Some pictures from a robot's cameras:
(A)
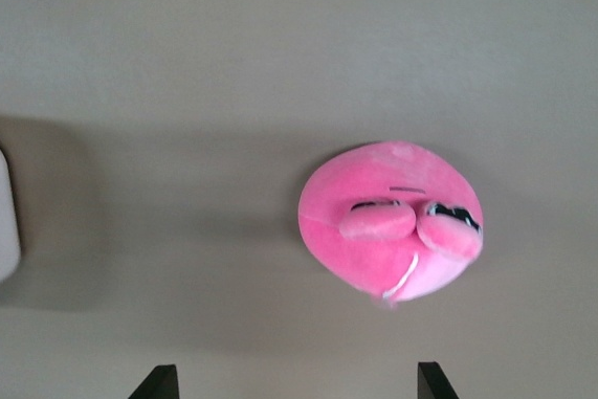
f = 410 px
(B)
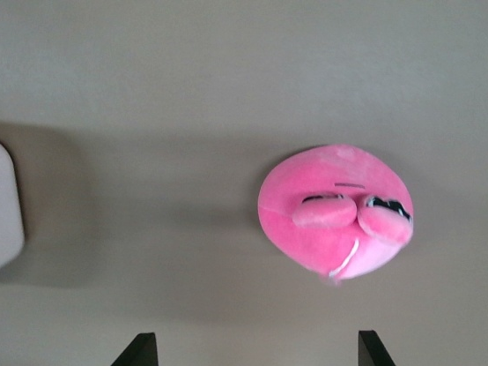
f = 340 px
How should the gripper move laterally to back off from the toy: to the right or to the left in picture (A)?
left
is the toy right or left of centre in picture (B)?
right
